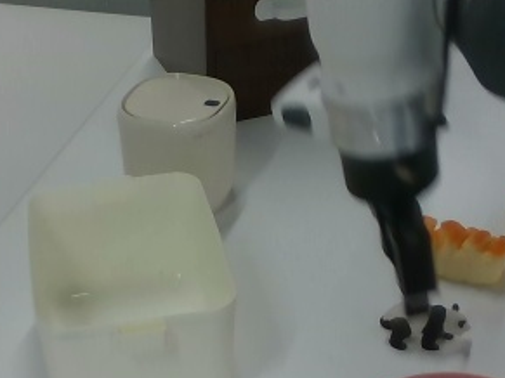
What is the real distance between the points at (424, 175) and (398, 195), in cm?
2.4
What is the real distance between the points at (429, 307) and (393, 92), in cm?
20.8
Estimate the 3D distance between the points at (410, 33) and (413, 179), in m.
0.126
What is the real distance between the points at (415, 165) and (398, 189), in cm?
2.3
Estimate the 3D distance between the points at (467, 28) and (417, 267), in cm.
20.8
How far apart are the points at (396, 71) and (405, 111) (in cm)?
3.2
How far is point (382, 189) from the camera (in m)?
0.805
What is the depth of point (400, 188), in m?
0.801
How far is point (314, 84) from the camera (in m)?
0.810
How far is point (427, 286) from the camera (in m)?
0.832
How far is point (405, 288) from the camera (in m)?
0.820
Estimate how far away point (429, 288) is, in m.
0.828
